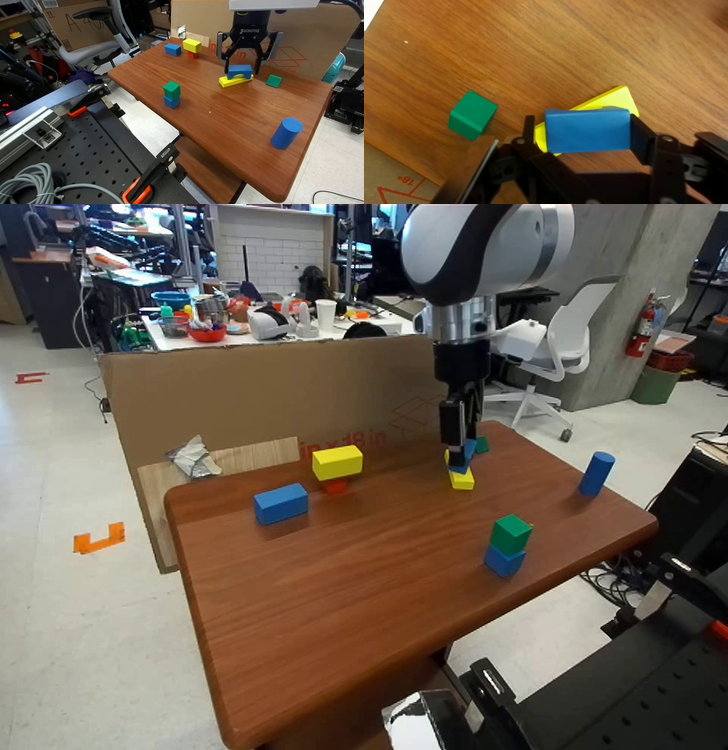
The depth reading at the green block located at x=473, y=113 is 0.175 m.
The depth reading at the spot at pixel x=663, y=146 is 0.115 m.
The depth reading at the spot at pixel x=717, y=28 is 0.192 m.
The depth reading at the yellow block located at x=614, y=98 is 0.179 m.
